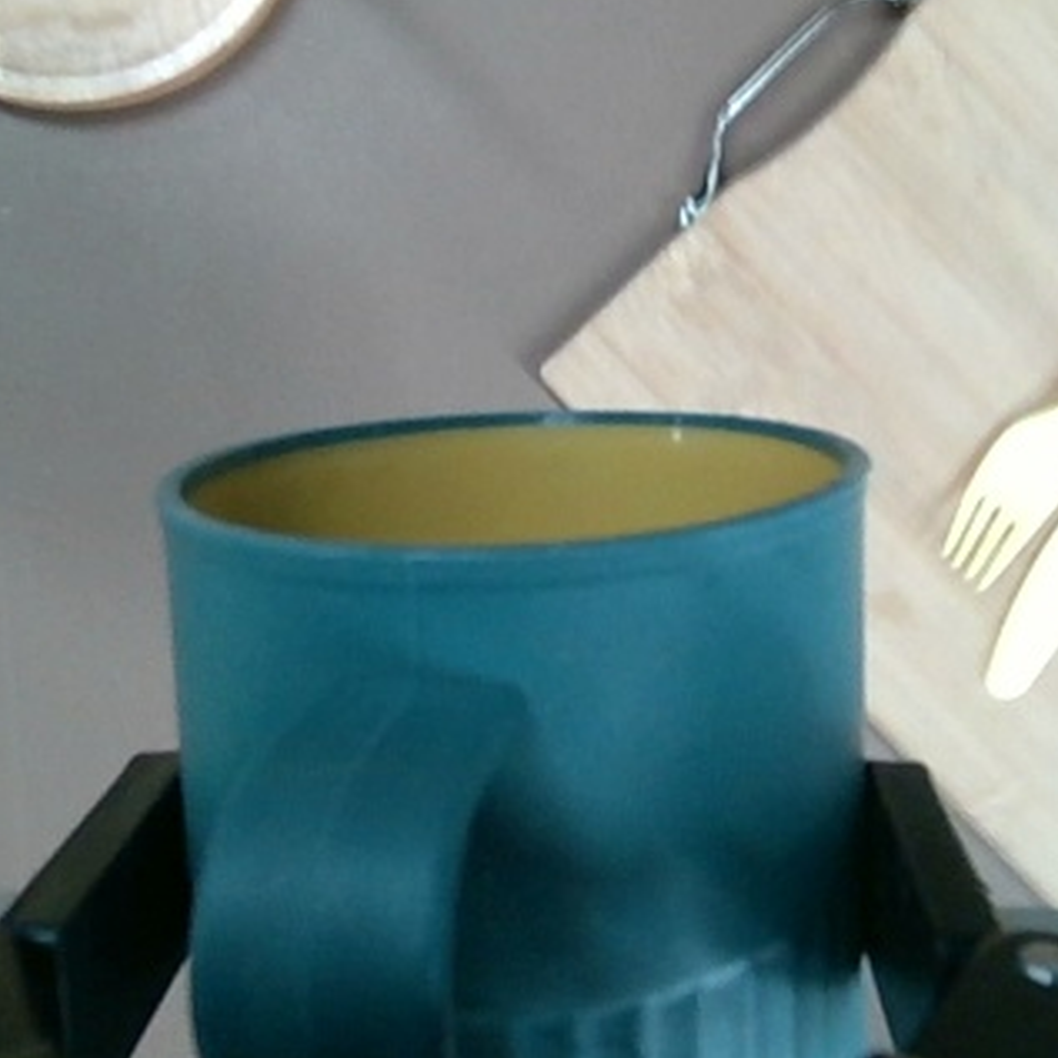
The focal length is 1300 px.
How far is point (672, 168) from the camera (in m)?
0.394
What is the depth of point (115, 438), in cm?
37.7
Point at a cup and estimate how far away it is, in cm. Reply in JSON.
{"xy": [522, 665], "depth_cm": 10.6}
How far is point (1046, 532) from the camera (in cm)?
38.0
